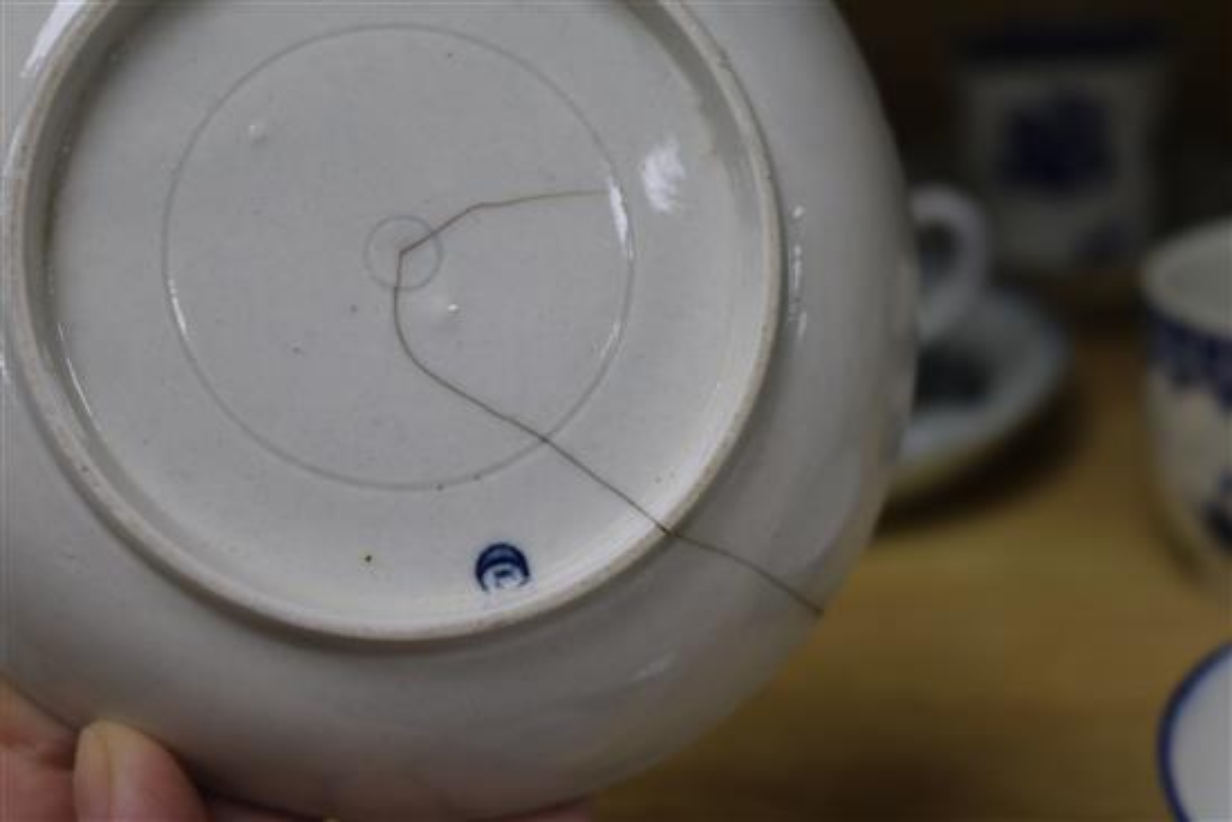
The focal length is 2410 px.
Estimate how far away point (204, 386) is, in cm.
53.9
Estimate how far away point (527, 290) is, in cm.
54.3
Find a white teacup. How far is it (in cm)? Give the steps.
Pixel: (955, 263)
Opposite edges: (944, 337), (950, 189)
Span in pixels = √((950 - 944)² + (337 - 189)²) = 148 px
Actual span ≈ 4.8 cm
Depth = focal length · actual span / span in pixels = 2410 · 4.8 / 148 = 78.2 cm
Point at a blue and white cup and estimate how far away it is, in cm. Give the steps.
Pixel: (1065, 142)
Opposite edges: (1056, 25), (1076, 274)
Span in pixels = √((1076 - 1056)² + (274 - 25)²) = 250 px
Actual span ≈ 8.6 cm
Depth = focal length · actual span / span in pixels = 2410 · 8.6 / 250 = 82.9 cm
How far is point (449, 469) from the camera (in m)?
0.540
